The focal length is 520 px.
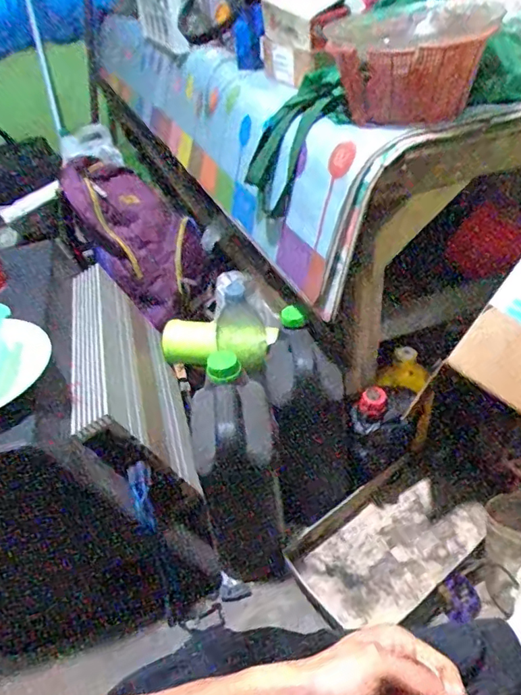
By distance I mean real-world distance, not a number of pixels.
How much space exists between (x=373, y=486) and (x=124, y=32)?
4.141 ft

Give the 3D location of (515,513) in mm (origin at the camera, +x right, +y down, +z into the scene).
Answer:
(376, 246, 765)

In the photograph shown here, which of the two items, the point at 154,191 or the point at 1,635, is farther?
the point at 154,191

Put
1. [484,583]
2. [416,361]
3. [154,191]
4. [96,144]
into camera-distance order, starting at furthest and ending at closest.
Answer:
1. [96,144]
2. [154,191]
3. [416,361]
4. [484,583]

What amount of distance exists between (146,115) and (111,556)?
1.420 meters

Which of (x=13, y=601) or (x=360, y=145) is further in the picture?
(x=13, y=601)

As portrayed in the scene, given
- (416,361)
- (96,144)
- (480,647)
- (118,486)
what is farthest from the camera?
(96,144)

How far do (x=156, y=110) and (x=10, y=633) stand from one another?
1333 millimetres

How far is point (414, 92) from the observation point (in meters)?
0.623

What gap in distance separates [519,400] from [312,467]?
327 mm

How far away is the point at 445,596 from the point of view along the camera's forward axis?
2.376 feet

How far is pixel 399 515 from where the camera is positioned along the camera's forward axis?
2.931 ft

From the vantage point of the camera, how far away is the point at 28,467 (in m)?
0.609

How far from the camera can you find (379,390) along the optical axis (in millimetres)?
814

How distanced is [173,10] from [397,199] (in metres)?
0.931

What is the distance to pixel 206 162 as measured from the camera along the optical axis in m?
1.142

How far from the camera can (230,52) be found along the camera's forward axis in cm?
103.4

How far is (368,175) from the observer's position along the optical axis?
2.051 ft

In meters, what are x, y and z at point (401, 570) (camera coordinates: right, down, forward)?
(0.222, 0.351, 0.814)

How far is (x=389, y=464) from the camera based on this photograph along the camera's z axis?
864mm

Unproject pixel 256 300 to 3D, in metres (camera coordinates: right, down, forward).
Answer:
(-0.009, -0.099, 1.091)

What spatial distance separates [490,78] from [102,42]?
1.130 meters

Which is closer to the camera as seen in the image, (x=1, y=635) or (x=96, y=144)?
(x=1, y=635)
